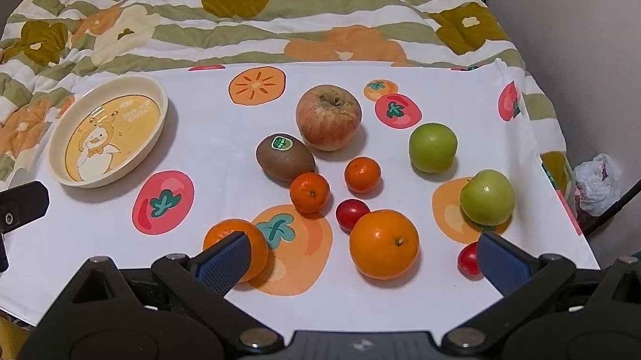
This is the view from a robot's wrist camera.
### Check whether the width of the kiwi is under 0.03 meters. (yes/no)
No

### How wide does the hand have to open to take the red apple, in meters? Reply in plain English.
It's about 0.071 meters across.

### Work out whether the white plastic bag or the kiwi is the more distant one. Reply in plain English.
The white plastic bag, I'd say.

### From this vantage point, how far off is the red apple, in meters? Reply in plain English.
About 0.355 meters from the camera.

